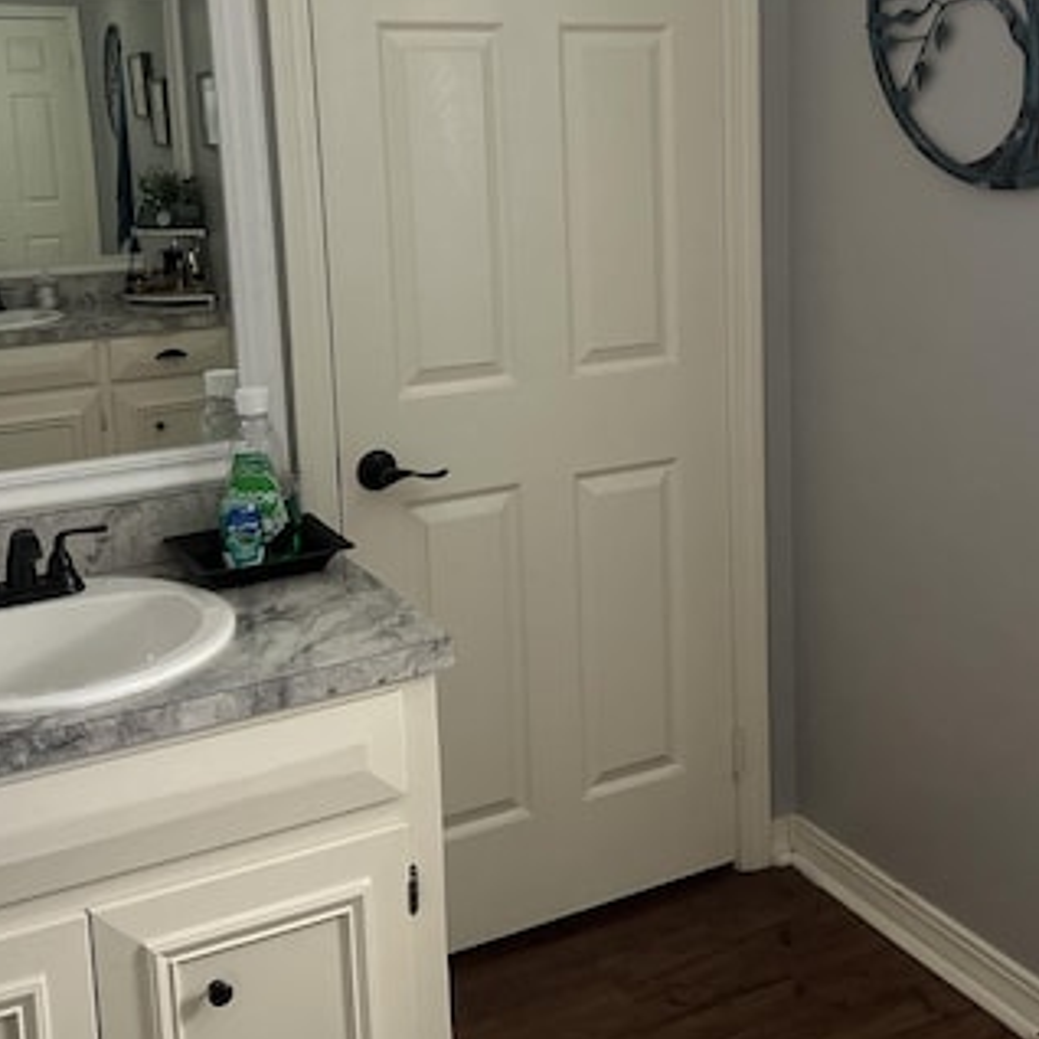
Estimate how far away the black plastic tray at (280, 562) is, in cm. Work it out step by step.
Endpoints: (174, 565), (347, 538)
Actual span ≈ 24.5 cm
Apparent span = sqrt((347 - 174)^2 + (565 - 538)^2) = 175 px
Focal length ≈ 1400 px
Depth = focal length * actual span / apparent span = 1400 * 24.5 / 175 = 196.0 cm
